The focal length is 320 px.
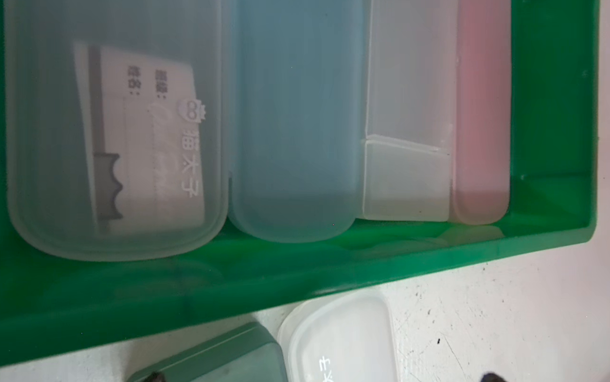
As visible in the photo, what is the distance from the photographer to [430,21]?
0.661 ft

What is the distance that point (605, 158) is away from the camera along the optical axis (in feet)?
1.31

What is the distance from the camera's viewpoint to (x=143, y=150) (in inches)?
5.11

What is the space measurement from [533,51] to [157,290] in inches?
13.83

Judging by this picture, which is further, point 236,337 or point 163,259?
point 236,337

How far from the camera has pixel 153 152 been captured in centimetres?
13.1

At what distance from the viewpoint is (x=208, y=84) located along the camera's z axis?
0.466 ft

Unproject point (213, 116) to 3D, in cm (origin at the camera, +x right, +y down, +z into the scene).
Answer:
(-4.0, -3.0, 14.3)

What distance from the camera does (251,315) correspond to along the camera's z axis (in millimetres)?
168

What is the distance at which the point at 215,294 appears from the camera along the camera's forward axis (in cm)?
10.3

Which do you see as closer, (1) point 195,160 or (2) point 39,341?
(2) point 39,341

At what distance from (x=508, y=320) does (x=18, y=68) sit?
373 millimetres

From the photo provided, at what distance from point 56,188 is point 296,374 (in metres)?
0.14

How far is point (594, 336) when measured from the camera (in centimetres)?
38.4

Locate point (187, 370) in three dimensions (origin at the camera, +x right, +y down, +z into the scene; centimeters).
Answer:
(-5.1, 7.4, 13.8)

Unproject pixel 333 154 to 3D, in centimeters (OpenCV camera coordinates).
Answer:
(1.6, -1.8, 17.2)

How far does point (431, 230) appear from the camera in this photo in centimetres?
19.3

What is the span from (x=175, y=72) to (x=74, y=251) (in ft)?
0.25

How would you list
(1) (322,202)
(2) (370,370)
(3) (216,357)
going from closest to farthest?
(3) (216,357), (1) (322,202), (2) (370,370)

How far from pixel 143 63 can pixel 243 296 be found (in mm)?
94

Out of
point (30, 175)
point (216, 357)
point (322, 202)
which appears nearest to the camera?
point (30, 175)

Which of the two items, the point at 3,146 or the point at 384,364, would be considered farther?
the point at 384,364

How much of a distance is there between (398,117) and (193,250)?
0.13m
